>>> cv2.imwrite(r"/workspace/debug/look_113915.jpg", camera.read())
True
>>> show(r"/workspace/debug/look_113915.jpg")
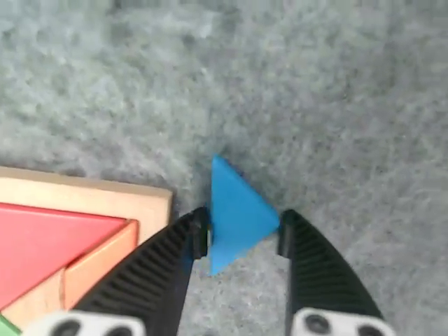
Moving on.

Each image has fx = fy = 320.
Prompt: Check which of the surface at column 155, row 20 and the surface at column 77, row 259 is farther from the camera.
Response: Comparing the surface at column 155, row 20 with the surface at column 77, row 259, the object at greater depth is the surface at column 77, row 259.

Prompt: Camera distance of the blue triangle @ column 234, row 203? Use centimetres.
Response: The blue triangle @ column 234, row 203 is at a depth of 11.5 centimetres.

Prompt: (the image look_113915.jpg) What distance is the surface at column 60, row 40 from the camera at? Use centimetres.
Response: The z-distance from the camera to the surface at column 60, row 40 is 9.9 centimetres.

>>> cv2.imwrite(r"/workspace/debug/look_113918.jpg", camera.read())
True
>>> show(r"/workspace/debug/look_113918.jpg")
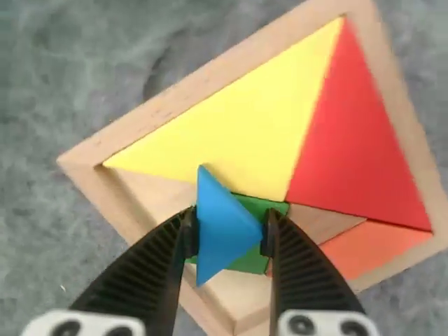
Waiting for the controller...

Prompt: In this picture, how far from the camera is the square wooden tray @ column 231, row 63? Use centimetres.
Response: Relative to the camera, the square wooden tray @ column 231, row 63 sits at a depth of 10.9 centimetres.

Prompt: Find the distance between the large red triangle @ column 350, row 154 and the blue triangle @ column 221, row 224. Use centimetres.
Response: The direct distance between the large red triangle @ column 350, row 154 and the blue triangle @ column 221, row 224 works out to 5.8 centimetres.

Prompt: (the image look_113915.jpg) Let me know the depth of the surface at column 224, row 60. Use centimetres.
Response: Measured from the camera, the surface at column 224, row 60 is 10.2 centimetres away.

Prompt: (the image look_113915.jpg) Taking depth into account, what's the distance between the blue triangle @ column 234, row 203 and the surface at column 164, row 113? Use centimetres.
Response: The distance of the blue triangle @ column 234, row 203 from the surface at column 164, row 113 is about 4.0 centimetres.

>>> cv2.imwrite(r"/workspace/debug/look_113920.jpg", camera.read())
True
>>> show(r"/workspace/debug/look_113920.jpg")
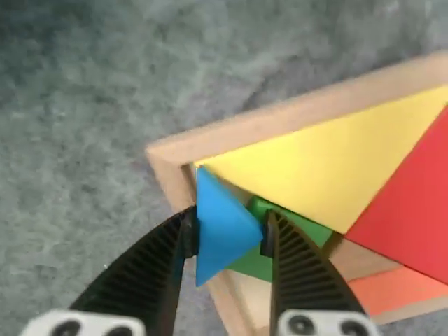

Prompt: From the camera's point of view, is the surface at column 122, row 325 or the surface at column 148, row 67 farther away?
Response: When the surface at column 148, row 67 and the surface at column 122, row 325 are compared by camera distance, the farther is the surface at column 148, row 67.

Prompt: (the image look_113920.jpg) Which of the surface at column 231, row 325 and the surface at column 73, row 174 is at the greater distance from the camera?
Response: For the surface at column 231, row 325 versus the surface at column 73, row 174, the deeper object is the surface at column 231, row 325.

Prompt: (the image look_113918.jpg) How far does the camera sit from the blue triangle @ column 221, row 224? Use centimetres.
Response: The blue triangle @ column 221, row 224 appears at a camera distance of 11.7 centimetres.

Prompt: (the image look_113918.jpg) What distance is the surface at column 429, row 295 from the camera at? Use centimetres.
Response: Looking through the camera, the surface at column 429, row 295 is about 17.2 centimetres away.

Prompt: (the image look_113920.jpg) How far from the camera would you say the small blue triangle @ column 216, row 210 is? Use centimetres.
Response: Relative to the camera, the small blue triangle @ column 216, row 210 sits at a depth of 11.5 centimetres.

